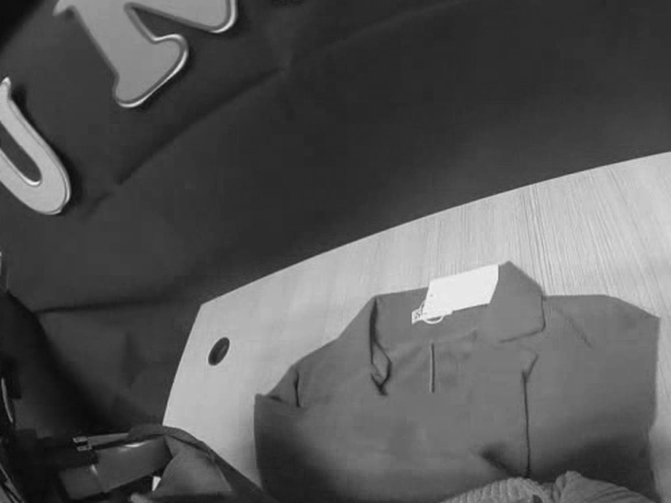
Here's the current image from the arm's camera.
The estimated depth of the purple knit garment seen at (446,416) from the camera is 0.348 m.
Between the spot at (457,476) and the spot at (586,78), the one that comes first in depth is the spot at (457,476).
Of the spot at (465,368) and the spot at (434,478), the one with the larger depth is the spot at (465,368).
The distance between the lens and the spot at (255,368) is 0.593 m.
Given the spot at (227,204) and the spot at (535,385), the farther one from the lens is the spot at (227,204).
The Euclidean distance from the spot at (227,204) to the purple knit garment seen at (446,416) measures 0.408 m.
